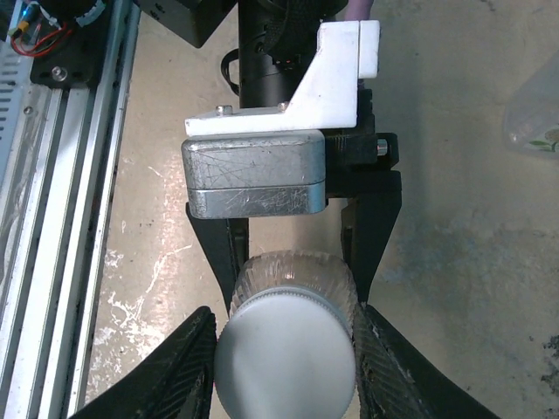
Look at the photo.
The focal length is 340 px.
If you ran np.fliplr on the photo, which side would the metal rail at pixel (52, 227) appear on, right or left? right
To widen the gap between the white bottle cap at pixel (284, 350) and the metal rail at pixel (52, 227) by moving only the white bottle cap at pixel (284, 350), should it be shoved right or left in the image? right
